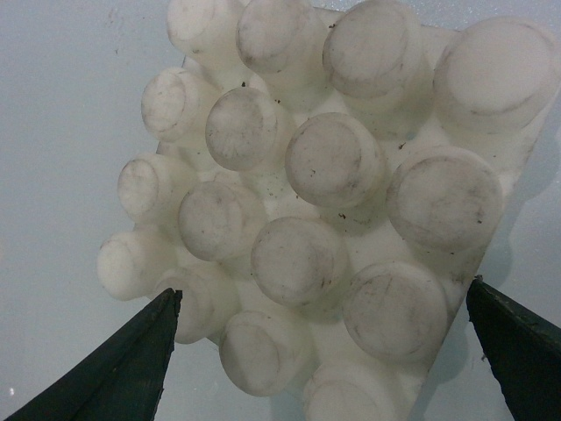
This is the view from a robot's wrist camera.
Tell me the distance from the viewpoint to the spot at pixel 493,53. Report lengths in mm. 78
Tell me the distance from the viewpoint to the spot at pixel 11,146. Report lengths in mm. 217
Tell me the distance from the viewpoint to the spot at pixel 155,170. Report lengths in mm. 129
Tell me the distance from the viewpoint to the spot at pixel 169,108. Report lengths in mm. 124
